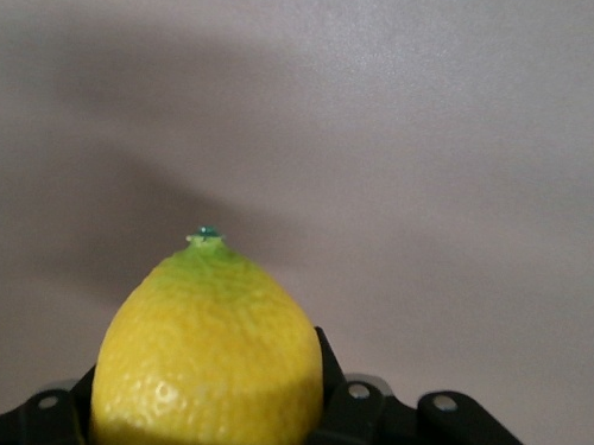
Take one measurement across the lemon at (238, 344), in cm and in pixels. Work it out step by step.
True size ≈ 5.4 cm
Opposite edges: (102, 344), (317, 344)
Size in the image = 317 - 102 = 215 px
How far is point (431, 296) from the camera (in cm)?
24.5
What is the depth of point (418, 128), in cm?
22.1
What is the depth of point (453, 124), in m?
0.220
